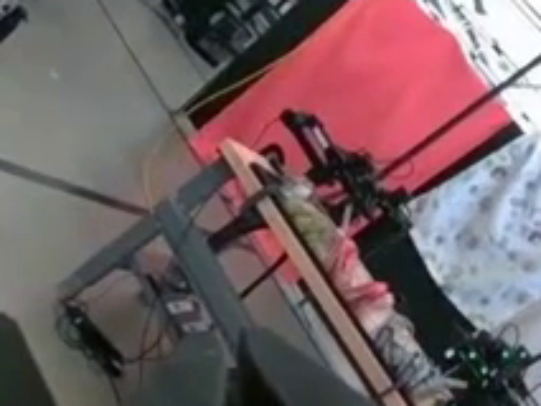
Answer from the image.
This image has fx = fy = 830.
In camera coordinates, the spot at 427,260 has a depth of 189.6 inches.
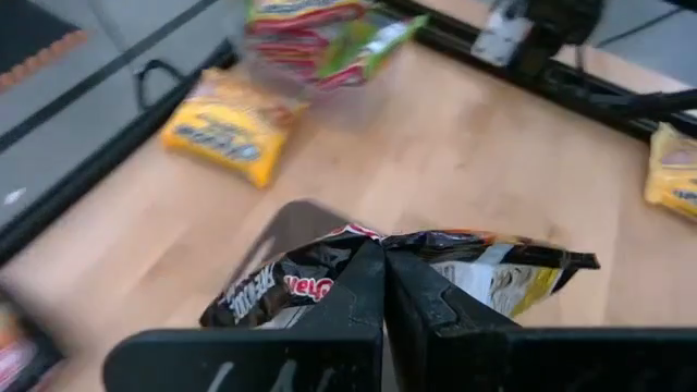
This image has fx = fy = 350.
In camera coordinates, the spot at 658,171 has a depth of 17.3 inches.
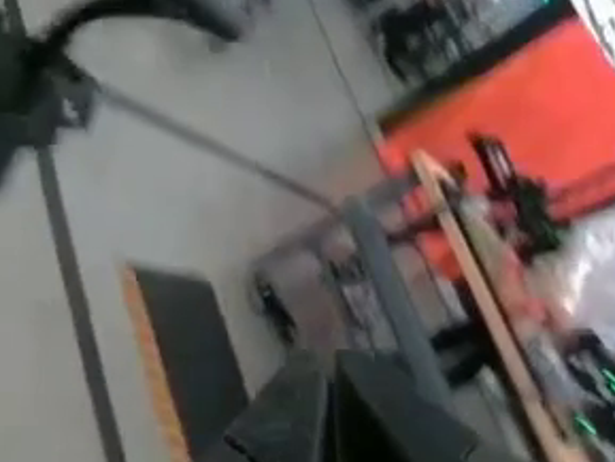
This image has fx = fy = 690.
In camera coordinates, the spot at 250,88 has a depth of 150.3 inches.
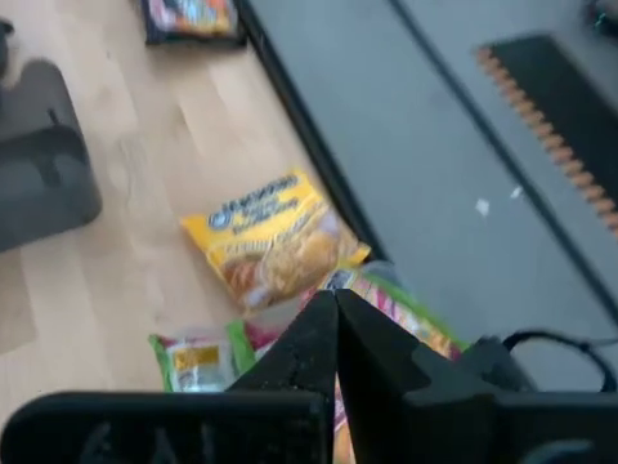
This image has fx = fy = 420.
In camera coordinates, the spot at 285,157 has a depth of 18.0 inches.
